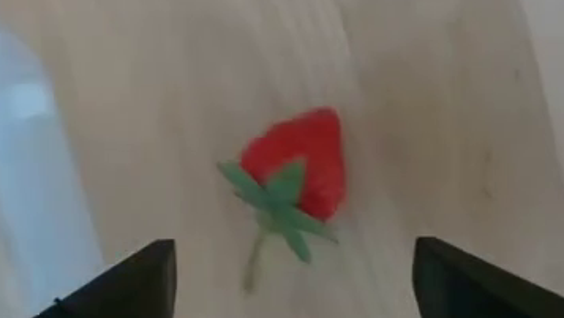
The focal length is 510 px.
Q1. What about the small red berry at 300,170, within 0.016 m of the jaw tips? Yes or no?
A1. No.

